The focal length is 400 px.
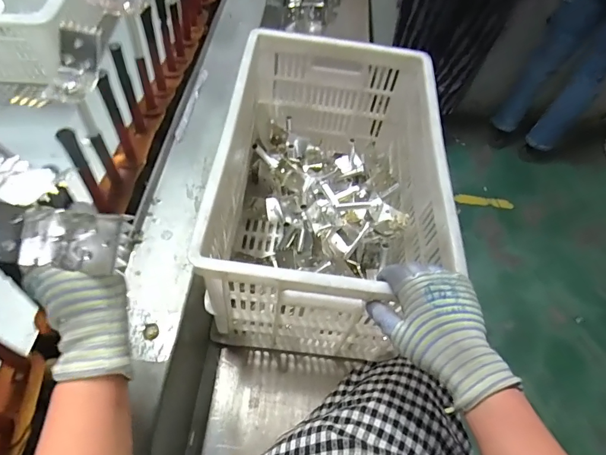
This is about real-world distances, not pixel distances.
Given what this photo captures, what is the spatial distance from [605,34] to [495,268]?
0.843m

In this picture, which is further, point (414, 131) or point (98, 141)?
point (414, 131)

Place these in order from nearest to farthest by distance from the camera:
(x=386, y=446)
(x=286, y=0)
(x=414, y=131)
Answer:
(x=386, y=446) → (x=414, y=131) → (x=286, y=0)

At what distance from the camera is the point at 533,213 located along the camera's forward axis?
1.604 meters

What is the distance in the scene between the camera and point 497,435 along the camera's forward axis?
333 mm

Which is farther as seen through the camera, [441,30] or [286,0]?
[441,30]

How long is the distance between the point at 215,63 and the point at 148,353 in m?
0.526

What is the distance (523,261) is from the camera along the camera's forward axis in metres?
1.551

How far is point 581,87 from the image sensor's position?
4.668 ft

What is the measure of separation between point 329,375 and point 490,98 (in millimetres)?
1733

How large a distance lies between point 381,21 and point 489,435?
148.8cm

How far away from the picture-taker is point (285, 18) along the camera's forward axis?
1099 mm

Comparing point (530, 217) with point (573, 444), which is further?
point (530, 217)

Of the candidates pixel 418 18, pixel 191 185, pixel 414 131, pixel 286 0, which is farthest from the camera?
pixel 418 18

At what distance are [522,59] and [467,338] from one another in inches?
58.17

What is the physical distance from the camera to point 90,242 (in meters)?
0.316

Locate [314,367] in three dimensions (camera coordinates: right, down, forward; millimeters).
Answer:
(18, 226, 647)

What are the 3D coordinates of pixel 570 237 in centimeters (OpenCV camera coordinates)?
(104.5, 4.0, 156.7)

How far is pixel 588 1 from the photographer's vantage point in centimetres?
120.0

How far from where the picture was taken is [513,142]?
5.624 feet

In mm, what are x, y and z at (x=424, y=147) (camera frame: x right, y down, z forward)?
(180, -120, 598)

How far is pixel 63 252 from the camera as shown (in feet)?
1.045

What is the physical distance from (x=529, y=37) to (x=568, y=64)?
0.163 metres
